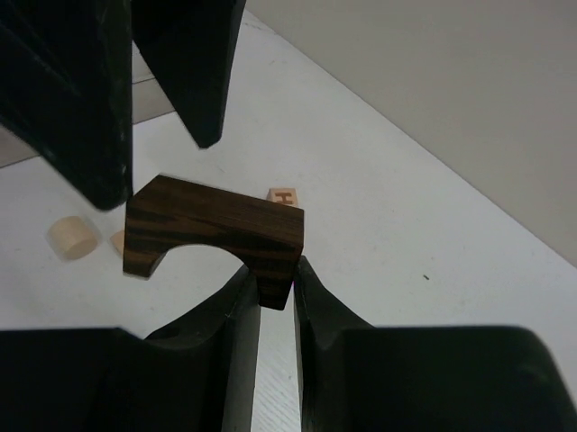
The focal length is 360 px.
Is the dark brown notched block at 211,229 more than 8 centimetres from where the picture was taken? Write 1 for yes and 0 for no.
1
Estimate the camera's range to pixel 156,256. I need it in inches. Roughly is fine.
The depth is 5 inches.
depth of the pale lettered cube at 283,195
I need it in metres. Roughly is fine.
The pale lettered cube at 283,195 sits about 0.39 metres away.
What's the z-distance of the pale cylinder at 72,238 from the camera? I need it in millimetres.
It's roughly 311 millimetres from the lens.
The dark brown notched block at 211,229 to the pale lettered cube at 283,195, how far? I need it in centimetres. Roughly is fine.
roughly 28 centimetres
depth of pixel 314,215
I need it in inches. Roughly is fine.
Roughly 17 inches from the viewpoint.
